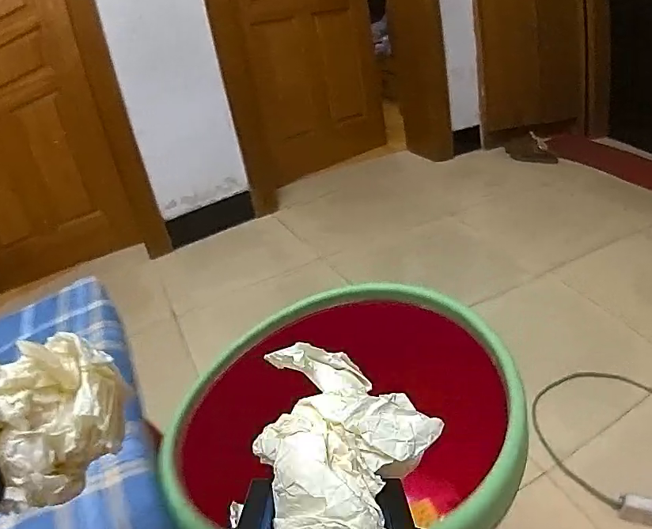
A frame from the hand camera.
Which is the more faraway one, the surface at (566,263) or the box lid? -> not visible
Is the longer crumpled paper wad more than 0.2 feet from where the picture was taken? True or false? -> true
